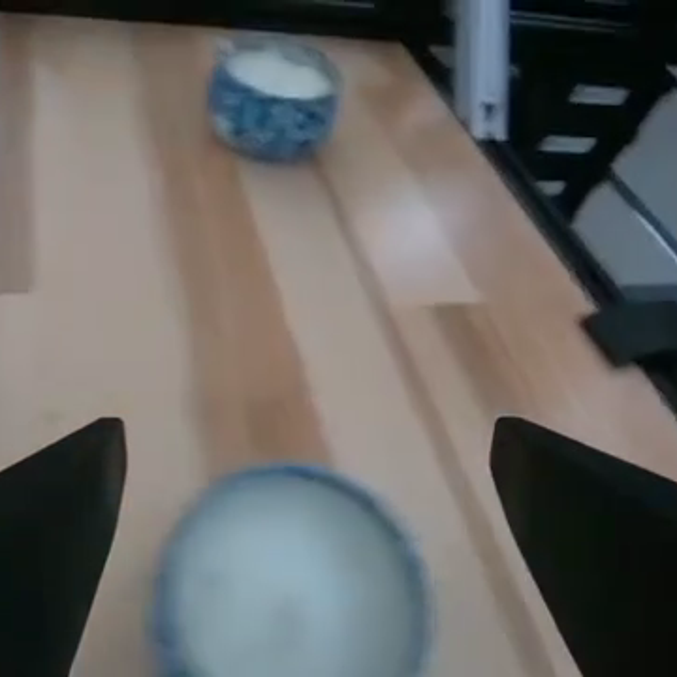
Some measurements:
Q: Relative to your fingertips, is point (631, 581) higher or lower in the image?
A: Lower.
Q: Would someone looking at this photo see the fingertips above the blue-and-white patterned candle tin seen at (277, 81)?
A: No.
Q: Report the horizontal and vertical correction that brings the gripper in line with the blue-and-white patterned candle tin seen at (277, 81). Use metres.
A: Left by 0.002 m, up by 0.075 m.
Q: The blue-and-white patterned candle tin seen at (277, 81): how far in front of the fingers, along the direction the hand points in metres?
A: 0.225 m.
